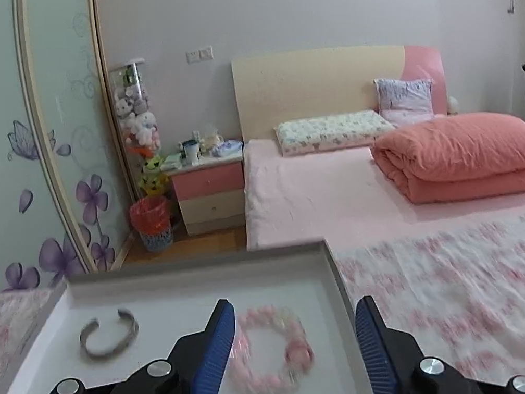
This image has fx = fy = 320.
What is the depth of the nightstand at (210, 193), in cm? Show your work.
Actual size: about 46.6 cm
Edges: (203, 157), (217, 230)
Size in pixels = sqrt((217 - 203)^2 + (230 - 157)^2) = 74 px
Distance = focal length * actual size / size in pixels = 320 * 46.6 / 74 = 201.5 cm
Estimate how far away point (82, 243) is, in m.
1.373
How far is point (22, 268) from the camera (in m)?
0.933
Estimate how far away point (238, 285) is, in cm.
33.1
